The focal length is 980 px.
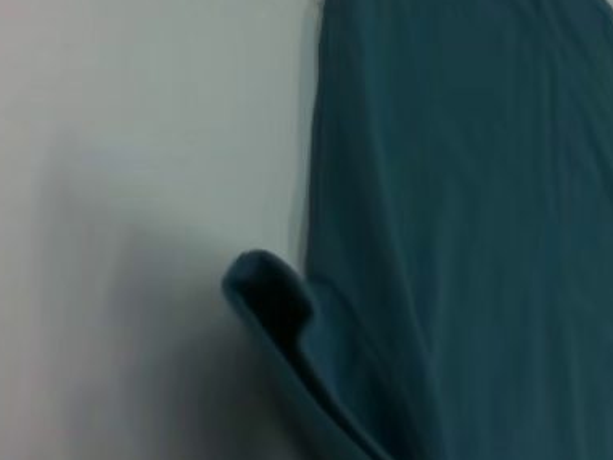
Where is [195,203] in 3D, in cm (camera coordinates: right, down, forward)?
(-2.9, -0.7, 25.9)

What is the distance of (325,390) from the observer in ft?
0.840

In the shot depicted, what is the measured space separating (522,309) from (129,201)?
0.193 metres

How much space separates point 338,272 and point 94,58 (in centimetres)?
9.3

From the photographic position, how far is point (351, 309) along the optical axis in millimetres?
285

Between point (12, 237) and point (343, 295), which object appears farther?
point (343, 295)

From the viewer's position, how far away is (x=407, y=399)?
28.4 centimetres

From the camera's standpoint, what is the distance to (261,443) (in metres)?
0.245

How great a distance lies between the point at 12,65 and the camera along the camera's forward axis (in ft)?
0.746

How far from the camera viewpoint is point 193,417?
23.1cm

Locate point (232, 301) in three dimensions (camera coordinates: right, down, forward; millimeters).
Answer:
(-19, 18, 246)

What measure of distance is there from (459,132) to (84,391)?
23.3 centimetres

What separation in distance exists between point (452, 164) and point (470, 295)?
2.32 inches

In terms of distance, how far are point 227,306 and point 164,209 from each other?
0.097ft

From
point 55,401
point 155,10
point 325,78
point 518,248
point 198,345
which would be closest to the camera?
point 55,401

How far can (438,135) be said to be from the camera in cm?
38.4

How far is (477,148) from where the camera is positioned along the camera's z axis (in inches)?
16.09

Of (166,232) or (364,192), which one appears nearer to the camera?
(166,232)

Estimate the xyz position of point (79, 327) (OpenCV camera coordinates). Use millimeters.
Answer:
(-49, 21, 214)

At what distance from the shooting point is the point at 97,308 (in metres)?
0.220

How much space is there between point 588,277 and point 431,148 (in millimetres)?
123

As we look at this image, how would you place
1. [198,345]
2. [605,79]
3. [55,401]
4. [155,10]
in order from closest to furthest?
[55,401] → [198,345] → [155,10] → [605,79]

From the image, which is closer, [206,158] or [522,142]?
[206,158]
